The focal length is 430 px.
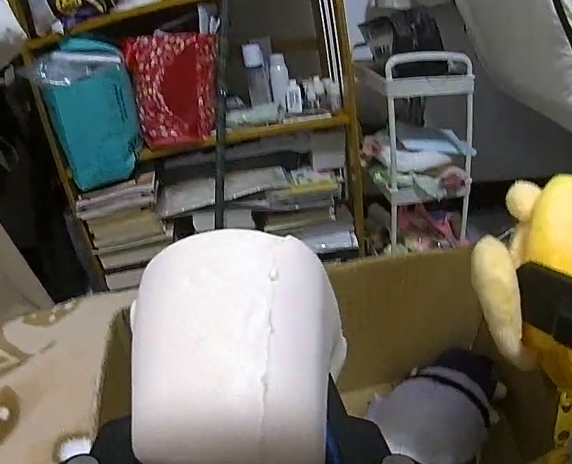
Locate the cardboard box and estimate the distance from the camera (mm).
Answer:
(408, 300), 260 mm

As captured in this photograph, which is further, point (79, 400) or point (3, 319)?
point (3, 319)

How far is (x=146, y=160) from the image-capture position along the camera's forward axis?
953 mm

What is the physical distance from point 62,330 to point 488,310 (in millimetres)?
416

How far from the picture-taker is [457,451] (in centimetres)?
19.7

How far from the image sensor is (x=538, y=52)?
0.670 m

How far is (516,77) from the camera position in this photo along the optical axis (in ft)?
2.641

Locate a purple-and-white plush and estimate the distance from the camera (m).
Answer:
(436, 412), 0.212 m

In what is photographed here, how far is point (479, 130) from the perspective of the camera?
4.225ft

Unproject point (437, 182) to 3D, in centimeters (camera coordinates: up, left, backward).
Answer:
(10.6, -31.6, -86.3)

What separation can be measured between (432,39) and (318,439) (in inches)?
33.10

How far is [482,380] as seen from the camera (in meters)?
0.240

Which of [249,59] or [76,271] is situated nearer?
[249,59]

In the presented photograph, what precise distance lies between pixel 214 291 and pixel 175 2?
87.4 centimetres

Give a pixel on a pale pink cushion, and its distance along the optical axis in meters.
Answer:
[232, 356], 0.079 meters

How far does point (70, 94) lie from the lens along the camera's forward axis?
76.3 cm

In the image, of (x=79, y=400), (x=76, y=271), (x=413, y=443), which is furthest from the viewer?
(x=76, y=271)

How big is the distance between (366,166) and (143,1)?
62.9 cm

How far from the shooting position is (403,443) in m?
0.200

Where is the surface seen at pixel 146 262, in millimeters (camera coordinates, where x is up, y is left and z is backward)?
(-73, 339, -1023)
